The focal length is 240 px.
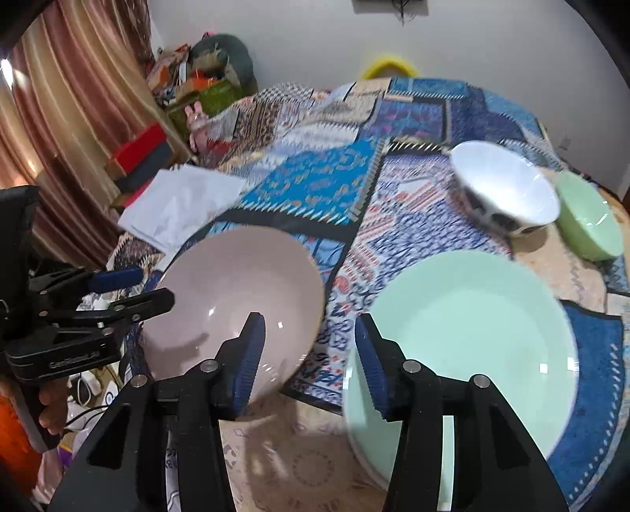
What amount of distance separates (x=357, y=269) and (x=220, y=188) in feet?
1.649

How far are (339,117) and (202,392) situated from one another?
0.641 meters

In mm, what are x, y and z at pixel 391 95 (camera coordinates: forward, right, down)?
(574, 247, -499)

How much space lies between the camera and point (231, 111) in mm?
793

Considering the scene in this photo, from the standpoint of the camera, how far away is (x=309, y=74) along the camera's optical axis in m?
1.229

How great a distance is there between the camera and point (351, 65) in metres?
1.099

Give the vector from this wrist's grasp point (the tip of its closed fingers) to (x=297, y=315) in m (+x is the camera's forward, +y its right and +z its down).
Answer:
(0.053, -0.009, 0.004)

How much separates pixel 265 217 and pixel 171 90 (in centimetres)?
158.9

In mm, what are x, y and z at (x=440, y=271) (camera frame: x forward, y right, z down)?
(170, 103, 8)

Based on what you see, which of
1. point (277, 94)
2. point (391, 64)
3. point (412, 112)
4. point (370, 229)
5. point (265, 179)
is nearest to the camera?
point (370, 229)

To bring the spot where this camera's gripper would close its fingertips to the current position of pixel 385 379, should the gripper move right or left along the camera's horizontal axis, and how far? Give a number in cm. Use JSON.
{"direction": "right", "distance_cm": 2.5}

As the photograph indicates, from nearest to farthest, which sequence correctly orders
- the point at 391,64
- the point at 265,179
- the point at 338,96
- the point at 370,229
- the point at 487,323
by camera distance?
the point at 487,323, the point at 370,229, the point at 265,179, the point at 338,96, the point at 391,64

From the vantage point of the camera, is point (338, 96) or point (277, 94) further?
point (277, 94)

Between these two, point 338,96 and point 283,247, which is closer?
point 283,247

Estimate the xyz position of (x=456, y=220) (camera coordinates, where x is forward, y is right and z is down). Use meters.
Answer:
(0.214, 0.151, -0.042)

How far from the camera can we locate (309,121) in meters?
0.563

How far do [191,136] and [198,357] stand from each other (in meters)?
0.998

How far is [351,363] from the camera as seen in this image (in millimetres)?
145

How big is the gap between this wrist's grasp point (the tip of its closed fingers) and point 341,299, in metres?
0.086

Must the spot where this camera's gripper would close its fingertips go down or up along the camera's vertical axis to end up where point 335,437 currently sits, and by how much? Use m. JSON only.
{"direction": "down", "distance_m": 0.085}

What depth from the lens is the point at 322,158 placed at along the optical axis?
34.9cm

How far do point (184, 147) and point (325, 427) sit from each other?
5.870 ft

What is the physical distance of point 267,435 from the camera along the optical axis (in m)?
0.146

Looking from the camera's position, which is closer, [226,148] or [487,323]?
[487,323]

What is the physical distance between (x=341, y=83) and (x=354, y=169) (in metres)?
1.356

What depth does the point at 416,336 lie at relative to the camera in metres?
0.158

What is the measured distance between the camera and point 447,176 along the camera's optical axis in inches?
10.01
